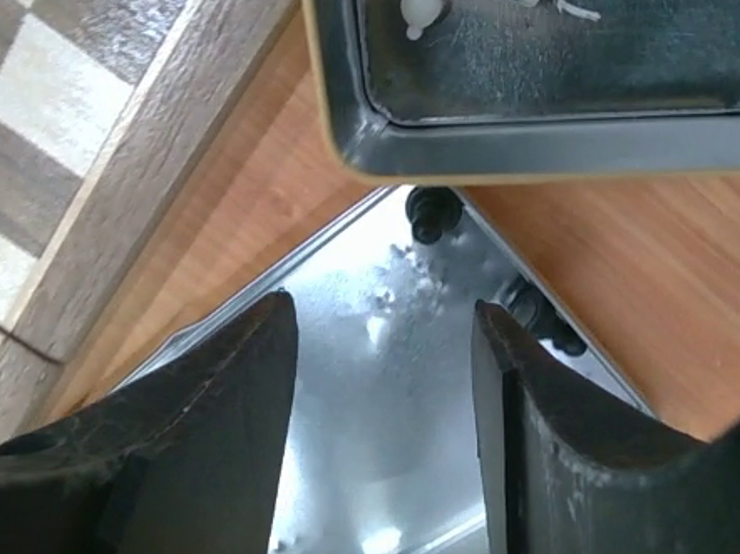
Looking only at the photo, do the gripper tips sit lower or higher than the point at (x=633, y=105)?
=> Lower.
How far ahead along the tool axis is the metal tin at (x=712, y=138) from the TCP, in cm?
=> Roughly 3.8 centimeters.
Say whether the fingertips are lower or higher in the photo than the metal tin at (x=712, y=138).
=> Lower.
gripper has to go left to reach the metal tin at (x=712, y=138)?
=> No.
